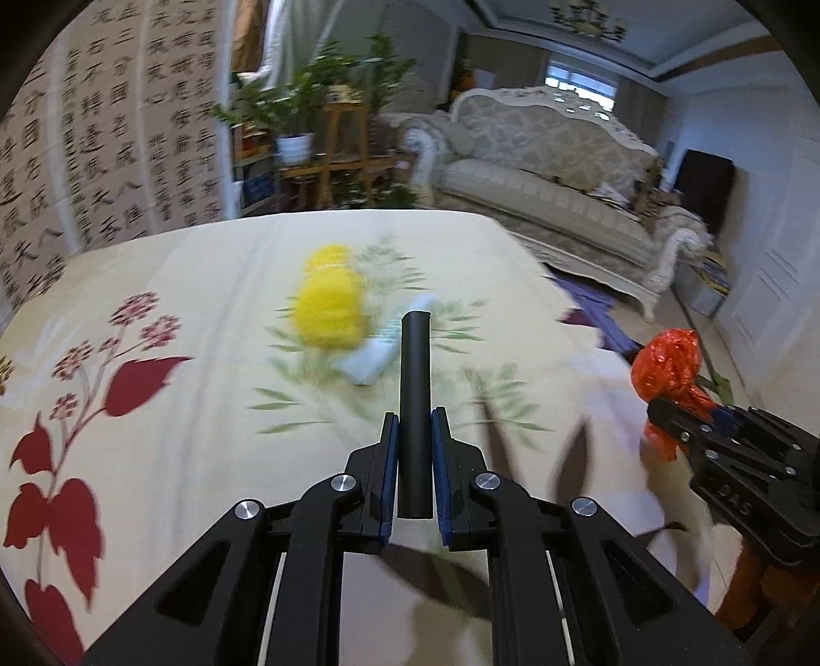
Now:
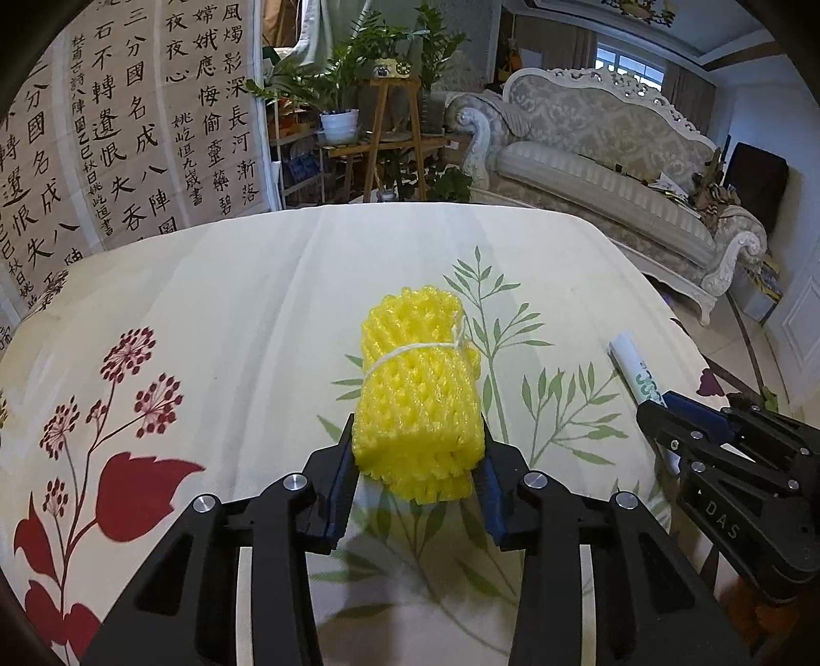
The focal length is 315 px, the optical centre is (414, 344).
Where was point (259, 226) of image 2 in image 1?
[228, 228]
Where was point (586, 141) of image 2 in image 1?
[528, 157]
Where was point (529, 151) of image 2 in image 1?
[471, 168]
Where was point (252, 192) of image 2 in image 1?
[215, 210]
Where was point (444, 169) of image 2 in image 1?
[390, 188]
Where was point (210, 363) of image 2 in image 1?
[200, 308]
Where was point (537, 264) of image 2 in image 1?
[432, 246]
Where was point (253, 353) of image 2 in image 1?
[230, 301]
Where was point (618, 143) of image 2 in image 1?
[559, 156]
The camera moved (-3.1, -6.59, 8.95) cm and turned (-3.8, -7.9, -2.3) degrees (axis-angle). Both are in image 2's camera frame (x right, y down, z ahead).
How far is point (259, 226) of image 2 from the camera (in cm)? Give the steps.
In image 1: (228, 228)
Lens distortion: too large to triangulate
Depth by eye ≈ 27.4 cm
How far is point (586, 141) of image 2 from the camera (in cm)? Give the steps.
In image 1: (528, 157)
Lens distortion: too large to triangulate
Depth by eye ≈ 147.2 cm
